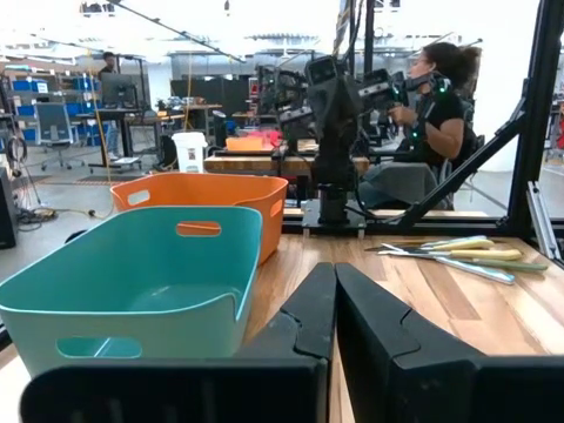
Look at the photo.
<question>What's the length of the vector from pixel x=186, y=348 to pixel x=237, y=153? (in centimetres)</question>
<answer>173</answer>
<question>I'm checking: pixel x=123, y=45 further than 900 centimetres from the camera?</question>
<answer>no</answer>
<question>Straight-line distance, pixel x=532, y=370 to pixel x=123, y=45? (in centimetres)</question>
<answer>590</answer>
